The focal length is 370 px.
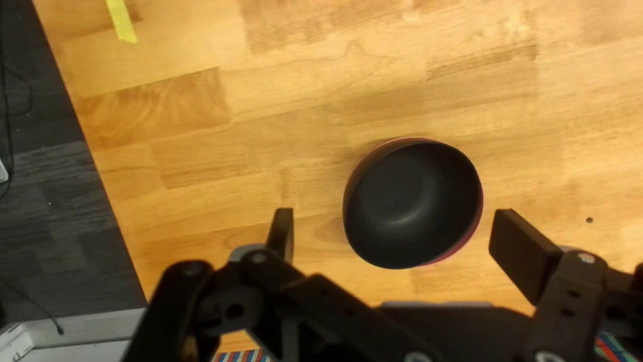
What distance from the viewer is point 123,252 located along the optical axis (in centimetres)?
153.1

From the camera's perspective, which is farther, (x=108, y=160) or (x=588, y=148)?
(x=108, y=160)

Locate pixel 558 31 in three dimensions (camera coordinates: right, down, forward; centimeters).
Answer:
(28.6, -18.3, 44.7)

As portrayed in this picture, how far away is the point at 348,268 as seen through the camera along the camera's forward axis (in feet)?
1.856

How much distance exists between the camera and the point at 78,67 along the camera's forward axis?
52.2 cm

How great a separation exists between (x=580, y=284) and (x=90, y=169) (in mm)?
1667

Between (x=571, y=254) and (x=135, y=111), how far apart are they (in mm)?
556

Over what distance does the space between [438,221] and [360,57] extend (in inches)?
9.42

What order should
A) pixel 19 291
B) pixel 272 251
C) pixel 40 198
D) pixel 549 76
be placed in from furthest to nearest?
pixel 19 291
pixel 40 198
pixel 549 76
pixel 272 251

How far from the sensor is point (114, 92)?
52.8 centimetres

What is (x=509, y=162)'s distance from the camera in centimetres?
49.4

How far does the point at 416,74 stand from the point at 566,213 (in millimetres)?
282

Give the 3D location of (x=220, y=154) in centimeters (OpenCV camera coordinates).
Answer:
(-14.8, -4.1, 53.7)

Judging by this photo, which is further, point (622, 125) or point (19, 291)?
point (19, 291)

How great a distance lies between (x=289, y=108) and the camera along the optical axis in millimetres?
507

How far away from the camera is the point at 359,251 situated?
458mm

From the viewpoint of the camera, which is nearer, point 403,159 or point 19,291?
point 403,159

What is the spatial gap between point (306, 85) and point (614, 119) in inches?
15.58

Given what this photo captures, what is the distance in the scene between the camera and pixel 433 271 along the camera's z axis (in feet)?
1.810

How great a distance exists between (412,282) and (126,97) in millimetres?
500

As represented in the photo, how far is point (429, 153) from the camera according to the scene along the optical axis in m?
0.463

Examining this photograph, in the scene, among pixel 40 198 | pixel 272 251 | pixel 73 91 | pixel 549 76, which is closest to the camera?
pixel 272 251

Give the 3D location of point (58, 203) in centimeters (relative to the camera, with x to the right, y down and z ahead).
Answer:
(-107.6, 8.6, 150.1)
